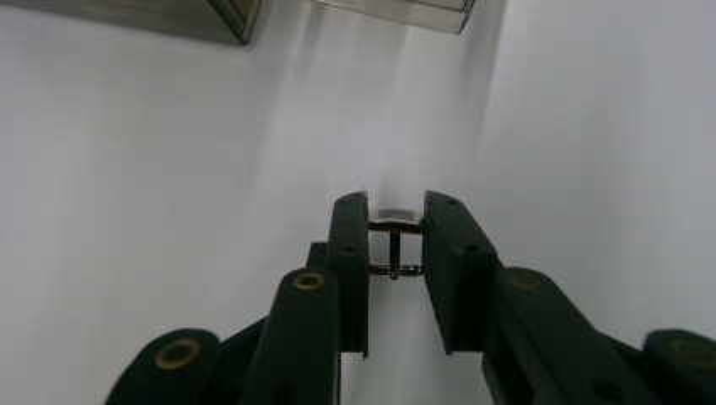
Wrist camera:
Query: Any white counter in view? True or false?
Result: True.
Query: How far does the camera sit from the spot at pixel 556,102? Measure in m. Number only.
Result: 0.13
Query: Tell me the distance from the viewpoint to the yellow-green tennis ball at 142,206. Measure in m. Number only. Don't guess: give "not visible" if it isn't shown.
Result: not visible
